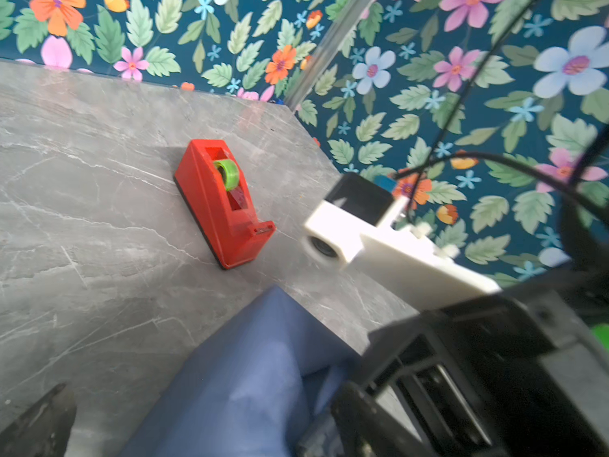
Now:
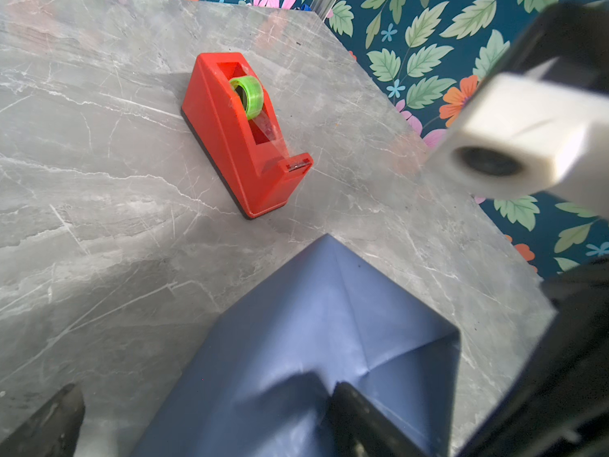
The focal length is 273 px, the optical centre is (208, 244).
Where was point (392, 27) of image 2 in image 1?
[346, 124]
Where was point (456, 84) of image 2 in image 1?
[395, 172]
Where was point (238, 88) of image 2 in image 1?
[219, 167]
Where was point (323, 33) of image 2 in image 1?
[293, 123]
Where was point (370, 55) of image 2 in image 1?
[330, 142]
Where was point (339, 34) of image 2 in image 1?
[306, 124]
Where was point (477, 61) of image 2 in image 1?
[409, 157]
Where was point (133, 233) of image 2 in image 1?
[127, 275]
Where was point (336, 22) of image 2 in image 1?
[303, 115]
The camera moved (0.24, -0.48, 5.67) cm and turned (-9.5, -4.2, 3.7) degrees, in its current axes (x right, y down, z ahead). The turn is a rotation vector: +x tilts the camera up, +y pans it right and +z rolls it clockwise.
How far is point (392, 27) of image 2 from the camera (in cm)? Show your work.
In image 1: (346, 124)
Lens distortion: small, but non-square pixels can throw off triangulation
Depth by eye ≈ 55.6 cm
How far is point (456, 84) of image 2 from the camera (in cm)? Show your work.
In image 1: (395, 172)
Lens distortion: small, but non-square pixels can throw off triangulation
Depth by eye ≈ 50.9 cm
